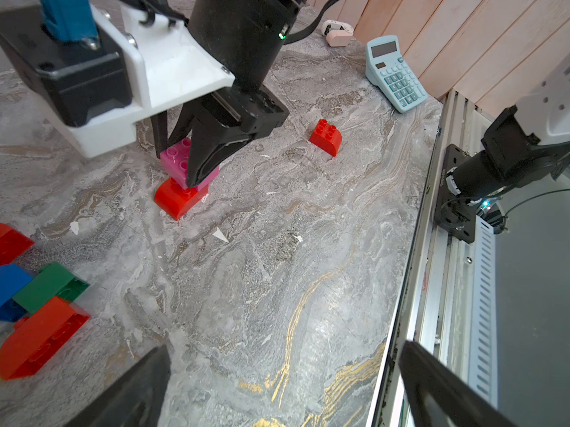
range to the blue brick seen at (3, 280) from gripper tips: 210 mm.
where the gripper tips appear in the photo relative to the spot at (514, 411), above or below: Above.
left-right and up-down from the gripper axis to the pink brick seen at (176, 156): Left 96 mm, then up 38 mm.
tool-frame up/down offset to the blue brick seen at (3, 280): Down 24 mm.
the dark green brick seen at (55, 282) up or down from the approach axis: Down.
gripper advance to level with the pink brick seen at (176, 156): 150 mm.
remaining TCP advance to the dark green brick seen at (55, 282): 75 mm.
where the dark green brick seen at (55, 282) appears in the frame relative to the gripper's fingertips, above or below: Above.
